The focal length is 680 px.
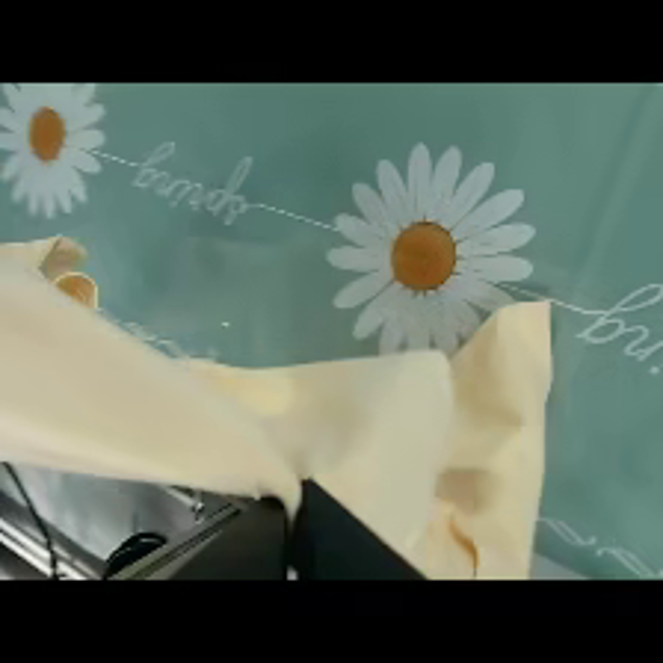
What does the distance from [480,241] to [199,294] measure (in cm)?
19.0

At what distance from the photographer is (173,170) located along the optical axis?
0.451 m

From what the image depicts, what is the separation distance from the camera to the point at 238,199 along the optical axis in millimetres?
430

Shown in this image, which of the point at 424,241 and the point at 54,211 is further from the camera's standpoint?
the point at 54,211

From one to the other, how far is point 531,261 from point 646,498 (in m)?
0.133

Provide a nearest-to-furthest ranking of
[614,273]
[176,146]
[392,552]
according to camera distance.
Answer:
1. [392,552]
2. [614,273]
3. [176,146]

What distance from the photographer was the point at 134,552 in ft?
1.723

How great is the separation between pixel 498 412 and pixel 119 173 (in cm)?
30.2

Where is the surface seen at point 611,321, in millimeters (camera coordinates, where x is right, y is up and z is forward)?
(159, 24, 334)

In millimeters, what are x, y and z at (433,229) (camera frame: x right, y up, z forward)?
(80, 77, 371)

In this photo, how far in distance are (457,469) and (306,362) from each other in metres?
0.119

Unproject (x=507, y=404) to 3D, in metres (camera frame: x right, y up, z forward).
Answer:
(0.113, -0.018, 0.349)

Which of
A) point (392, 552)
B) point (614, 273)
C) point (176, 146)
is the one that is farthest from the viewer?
point (176, 146)

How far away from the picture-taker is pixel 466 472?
355 millimetres

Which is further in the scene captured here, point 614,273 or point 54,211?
point 54,211

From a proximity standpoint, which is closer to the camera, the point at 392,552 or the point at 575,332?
the point at 392,552

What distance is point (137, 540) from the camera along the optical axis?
1.758 feet

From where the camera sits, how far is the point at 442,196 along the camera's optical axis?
14.41 inches

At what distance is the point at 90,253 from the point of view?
0.500 metres

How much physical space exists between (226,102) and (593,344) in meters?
0.260

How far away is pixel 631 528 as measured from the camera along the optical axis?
34.9cm

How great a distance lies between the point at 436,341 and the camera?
0.382m
